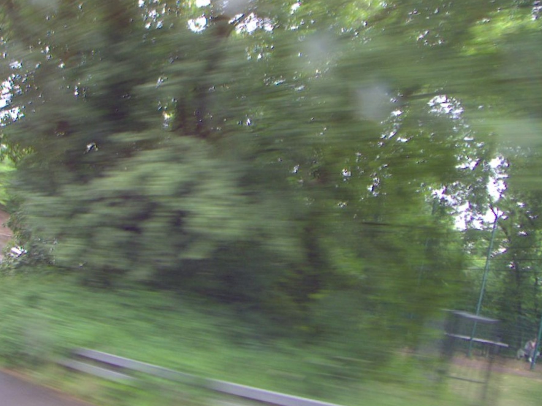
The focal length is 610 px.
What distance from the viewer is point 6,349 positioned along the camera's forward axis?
8.04m

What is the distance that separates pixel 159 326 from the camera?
8.27 meters

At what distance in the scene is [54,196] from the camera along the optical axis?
11094 millimetres

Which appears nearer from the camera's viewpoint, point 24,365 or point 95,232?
point 24,365

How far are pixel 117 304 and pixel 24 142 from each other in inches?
115

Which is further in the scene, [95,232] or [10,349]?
[95,232]

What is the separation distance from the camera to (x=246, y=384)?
23.7 ft

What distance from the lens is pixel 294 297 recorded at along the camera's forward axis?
494 inches

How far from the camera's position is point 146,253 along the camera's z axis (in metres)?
8.78

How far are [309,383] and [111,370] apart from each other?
2.49 meters

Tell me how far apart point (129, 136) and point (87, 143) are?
1.66 m

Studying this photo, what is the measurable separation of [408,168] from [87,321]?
5.39m

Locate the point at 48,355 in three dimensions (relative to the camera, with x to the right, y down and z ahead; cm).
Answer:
(-290, 190, 743)

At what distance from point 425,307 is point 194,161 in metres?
4.56

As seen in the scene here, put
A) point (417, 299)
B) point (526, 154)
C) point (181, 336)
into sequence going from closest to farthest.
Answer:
point (526, 154)
point (181, 336)
point (417, 299)

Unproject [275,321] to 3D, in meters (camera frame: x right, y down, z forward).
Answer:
(0.06, 2.08, 11.01)

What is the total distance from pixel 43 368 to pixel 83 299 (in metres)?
1.15

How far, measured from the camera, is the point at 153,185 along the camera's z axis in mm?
7420

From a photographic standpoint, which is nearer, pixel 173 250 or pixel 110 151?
pixel 173 250

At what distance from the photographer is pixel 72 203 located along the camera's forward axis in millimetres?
9030

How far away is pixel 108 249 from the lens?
28.0 ft

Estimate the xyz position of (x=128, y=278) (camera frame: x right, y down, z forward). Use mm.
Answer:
(-2167, 1092, 8930)

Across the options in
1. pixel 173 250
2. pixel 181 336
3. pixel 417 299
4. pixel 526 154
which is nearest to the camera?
pixel 526 154
